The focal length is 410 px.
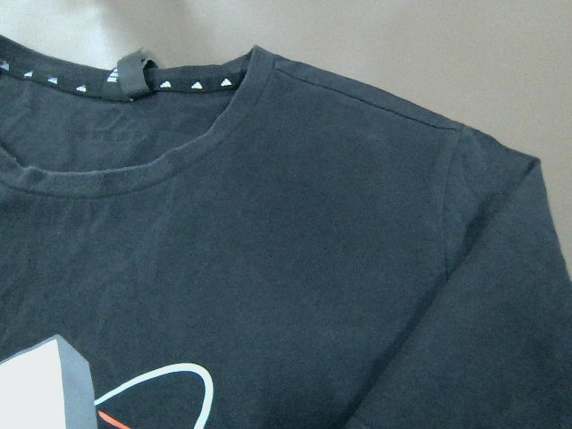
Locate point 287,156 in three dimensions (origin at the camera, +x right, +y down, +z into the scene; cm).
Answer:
(0.0, -3.4, 25.0)

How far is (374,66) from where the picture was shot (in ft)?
0.950

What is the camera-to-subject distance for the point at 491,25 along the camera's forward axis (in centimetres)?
30.9

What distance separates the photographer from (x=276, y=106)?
0.267m

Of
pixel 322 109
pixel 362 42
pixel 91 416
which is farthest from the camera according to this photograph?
pixel 362 42

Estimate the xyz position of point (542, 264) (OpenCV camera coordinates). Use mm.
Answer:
(133, 26, 215)

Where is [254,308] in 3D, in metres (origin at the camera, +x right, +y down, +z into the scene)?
(-0.017, 0.048, 0.208)

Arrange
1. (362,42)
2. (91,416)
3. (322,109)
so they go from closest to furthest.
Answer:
(91,416) < (322,109) < (362,42)

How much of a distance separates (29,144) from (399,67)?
0.248 m

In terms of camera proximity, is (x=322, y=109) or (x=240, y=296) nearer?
(x=240, y=296)

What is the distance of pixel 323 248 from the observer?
22.3 cm

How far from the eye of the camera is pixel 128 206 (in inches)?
9.20

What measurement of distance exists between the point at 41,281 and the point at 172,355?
3.21 inches

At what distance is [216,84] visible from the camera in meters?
0.275

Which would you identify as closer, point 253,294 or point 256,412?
point 256,412

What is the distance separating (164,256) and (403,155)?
15.1cm

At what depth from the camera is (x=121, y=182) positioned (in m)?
0.239

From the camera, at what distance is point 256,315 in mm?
206

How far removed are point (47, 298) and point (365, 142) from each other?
0.643 ft

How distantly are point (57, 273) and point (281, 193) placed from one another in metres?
0.126

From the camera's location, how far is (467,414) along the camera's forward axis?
18.2 cm

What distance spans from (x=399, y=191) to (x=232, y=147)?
103 mm
